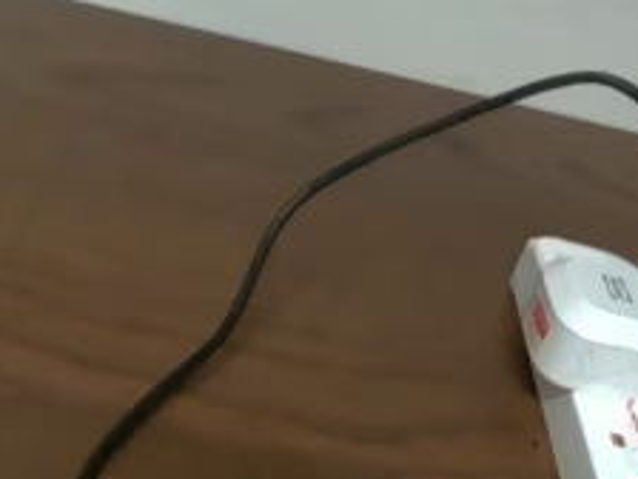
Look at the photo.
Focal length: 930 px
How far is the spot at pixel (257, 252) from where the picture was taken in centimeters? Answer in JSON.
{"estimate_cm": 41.4}
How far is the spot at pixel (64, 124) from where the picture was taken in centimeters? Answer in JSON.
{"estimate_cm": 47.3}
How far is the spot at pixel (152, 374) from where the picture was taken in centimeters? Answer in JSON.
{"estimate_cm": 34.2}
